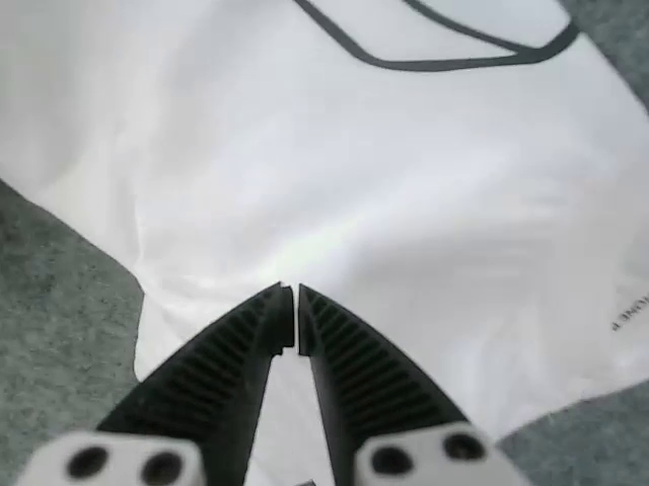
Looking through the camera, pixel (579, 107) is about one hundred forty-seven millimetres away.
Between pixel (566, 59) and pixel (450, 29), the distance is thirty-seven millimetres.
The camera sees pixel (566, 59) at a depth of one hundred forty-two millimetres.
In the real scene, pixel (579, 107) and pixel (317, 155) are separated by eighty-five millimetres, point to point.
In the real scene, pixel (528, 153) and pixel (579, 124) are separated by seventeen millimetres, point to point.
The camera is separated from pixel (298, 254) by one hundred sixty-seven millimetres.
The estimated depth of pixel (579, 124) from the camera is one hundred forty-nine millimetres.
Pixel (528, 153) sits one hundred fifty-three millimetres from the camera.
